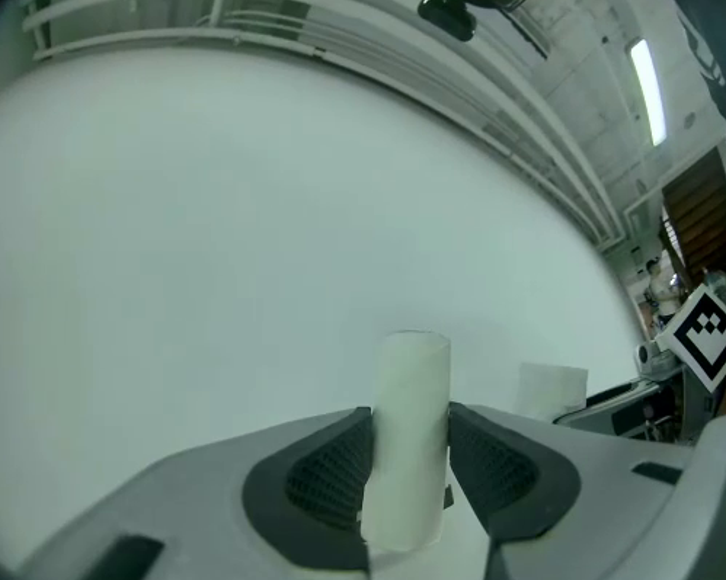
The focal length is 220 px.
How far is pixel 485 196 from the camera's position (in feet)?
2.507

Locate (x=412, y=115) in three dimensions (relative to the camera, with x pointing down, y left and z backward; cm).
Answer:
(-89.7, -22.1, -93.9)

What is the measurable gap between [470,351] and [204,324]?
40.9 centimetres

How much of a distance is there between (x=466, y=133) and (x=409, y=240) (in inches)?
49.96

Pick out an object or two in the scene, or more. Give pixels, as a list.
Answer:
- lit tube lamp (646,89)

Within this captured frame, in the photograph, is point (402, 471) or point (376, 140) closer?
point (402, 471)

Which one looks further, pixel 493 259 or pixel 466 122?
pixel 466 122

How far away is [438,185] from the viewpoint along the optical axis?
2.112 feet

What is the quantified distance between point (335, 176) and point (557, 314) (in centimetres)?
80.2

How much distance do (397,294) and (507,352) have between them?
10.79 inches

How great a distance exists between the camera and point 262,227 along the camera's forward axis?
33.3 cm

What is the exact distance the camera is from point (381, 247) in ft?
1.328

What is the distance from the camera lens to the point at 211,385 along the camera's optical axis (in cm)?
21.3

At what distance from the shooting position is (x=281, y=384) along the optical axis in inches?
9.49

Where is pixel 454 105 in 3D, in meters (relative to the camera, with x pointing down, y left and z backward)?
(-1.128, -0.506, -1.028)

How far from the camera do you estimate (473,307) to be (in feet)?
1.374

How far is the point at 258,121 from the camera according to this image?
466 millimetres

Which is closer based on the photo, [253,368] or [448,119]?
[253,368]
